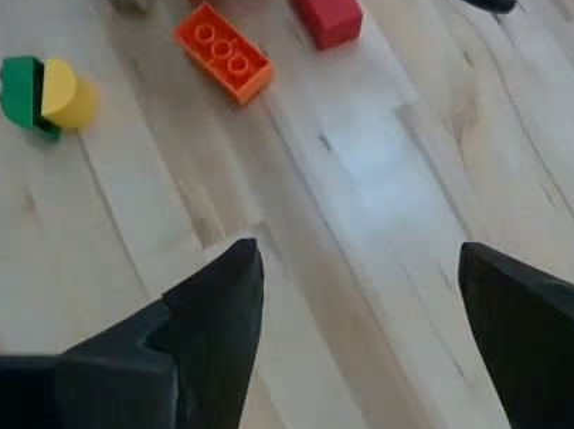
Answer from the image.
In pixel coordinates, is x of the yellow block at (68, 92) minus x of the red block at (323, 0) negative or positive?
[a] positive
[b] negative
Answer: [b] negative
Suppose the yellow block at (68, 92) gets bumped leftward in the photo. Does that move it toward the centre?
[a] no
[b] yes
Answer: [a] no
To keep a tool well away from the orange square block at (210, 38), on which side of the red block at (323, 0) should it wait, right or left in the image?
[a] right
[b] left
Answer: [a] right
